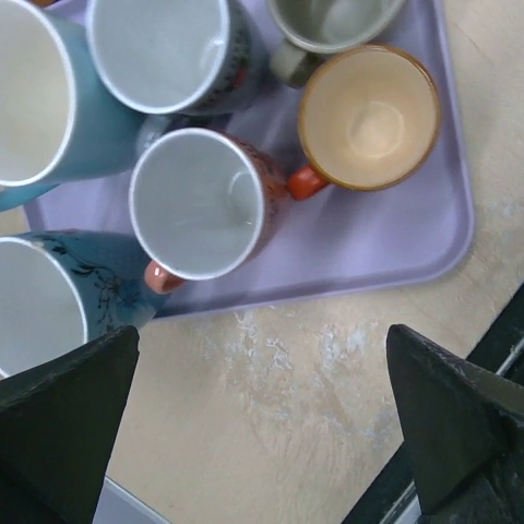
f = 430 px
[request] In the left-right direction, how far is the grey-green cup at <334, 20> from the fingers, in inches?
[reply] 1.5 right
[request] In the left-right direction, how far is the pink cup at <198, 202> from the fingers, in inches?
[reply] 1.6 left
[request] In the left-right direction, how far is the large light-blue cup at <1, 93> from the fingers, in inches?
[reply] 5.5 left
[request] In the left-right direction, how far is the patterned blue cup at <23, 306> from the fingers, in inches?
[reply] 5.7 left
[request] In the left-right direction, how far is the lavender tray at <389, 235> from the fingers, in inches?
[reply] 2.8 right
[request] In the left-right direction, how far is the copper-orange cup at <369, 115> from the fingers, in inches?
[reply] 2.3 right
